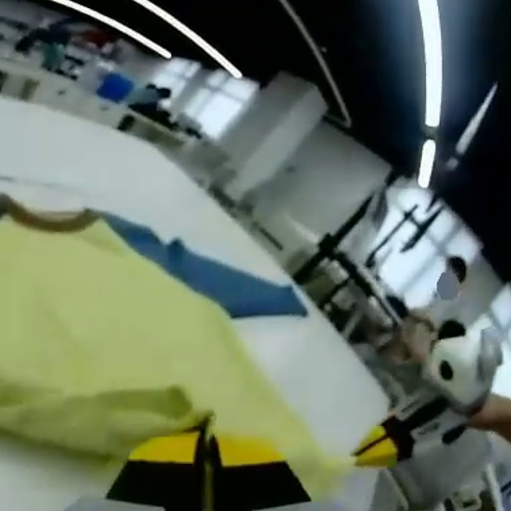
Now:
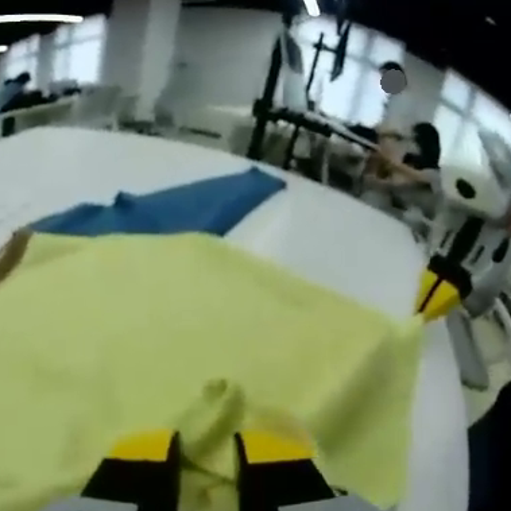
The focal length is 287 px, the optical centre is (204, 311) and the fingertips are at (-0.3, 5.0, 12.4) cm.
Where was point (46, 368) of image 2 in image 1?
[51, 310]
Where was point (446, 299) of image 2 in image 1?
[383, 454]
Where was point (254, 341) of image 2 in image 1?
[208, 398]
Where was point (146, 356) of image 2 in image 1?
[126, 355]
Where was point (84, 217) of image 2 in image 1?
[142, 238]
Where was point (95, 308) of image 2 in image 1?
[112, 300]
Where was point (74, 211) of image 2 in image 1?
[138, 227]
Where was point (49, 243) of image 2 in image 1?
[108, 235]
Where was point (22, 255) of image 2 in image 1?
[83, 228]
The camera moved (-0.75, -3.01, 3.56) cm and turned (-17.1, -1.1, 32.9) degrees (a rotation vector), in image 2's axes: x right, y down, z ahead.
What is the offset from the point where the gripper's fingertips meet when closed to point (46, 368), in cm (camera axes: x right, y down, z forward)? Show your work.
In image 1: (51, 310)
Lens distortion: noticeable, but triangulation still works here
Without the rotation = (51, 310) rotated by (17.1, 1.1, -32.9) degrees = (58, 310)
Disparity in y = 310 - 368 = -58 px
Pixels from centre = 310 - 311 = -1 px
Depth = (focal length × move down - pixels from centre × move ahead) / disparity = (287 × (-3.01) - (-1) × 3.56) / (-58) = (-863.87 - (-3.56)) / (-58) = -860.31 / (-58) = 14.8 cm
Right of the camera ≈ -9.3 cm
Down from the camera ≈ 3.4 cm
From the fingertips = (right, down, depth) - fingertips = (-9.3, 3.4, 14.8) - (-0.3, 5.0, 12.4) = (-9.0, -1.6, 2.4) cm
Between the fingers? no
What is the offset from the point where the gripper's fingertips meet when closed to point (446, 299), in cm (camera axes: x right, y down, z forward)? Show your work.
In image 1: (383, 454)
Lens distortion: too large to triangulate
Depth ≈ 19.3 cm
Right of the camera ≈ 22.2 cm
Down from the camera ≈ -1.0 cm
From the fingertips = (right, down, depth) - fingertips = (22.2, -1.0, 19.3) - (-0.3, 5.0, 12.4) = (22.5, -6.0, 6.9) cm
Between the fingers? no
